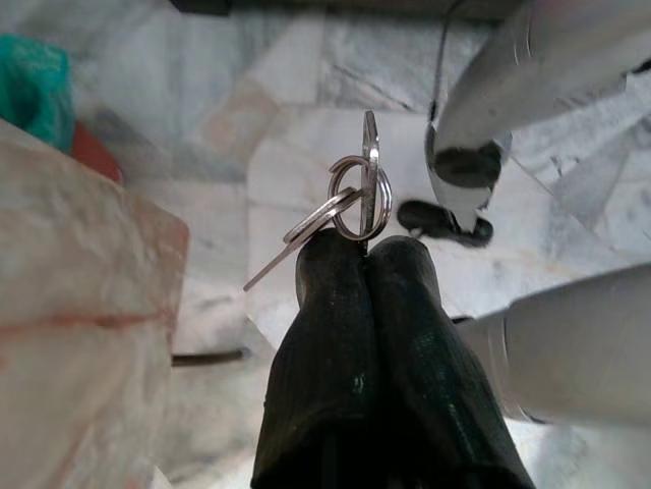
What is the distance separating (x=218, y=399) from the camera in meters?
0.795

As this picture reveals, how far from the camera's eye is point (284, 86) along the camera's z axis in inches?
35.80

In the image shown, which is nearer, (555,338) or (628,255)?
(555,338)

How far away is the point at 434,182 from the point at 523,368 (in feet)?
1.084

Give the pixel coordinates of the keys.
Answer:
(355, 199)

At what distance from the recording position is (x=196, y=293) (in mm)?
833

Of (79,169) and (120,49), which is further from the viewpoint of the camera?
(120,49)

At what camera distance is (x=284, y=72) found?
0.916 metres

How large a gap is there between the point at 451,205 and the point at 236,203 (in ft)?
1.503

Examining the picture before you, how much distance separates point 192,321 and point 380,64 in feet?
2.219

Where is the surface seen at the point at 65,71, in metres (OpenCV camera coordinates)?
(-0.415, -0.274, 0.654)

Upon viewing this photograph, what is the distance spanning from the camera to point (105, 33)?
0.956 metres

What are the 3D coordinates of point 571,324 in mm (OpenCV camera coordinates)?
(141, 46, 236)

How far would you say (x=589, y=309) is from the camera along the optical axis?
230 mm

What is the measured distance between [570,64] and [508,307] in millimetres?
187

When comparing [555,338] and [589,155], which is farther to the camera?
[589,155]

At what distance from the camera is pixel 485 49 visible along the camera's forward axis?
0.374 metres

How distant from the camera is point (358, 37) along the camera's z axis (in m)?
0.921
